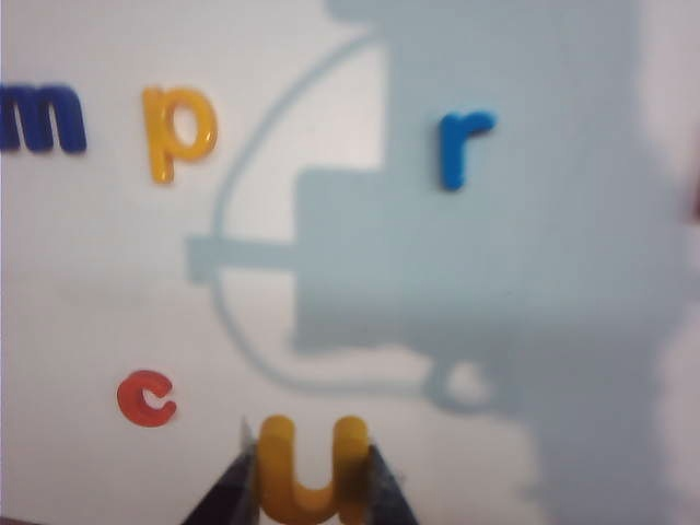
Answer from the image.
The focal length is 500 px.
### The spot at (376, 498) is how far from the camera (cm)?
8.1 cm

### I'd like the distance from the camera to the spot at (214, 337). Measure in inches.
7.6 in

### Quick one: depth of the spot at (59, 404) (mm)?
215 mm

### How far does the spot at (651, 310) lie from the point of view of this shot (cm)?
16.3 cm

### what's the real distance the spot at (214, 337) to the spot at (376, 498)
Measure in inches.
5.0 in

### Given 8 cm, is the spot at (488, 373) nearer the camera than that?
no

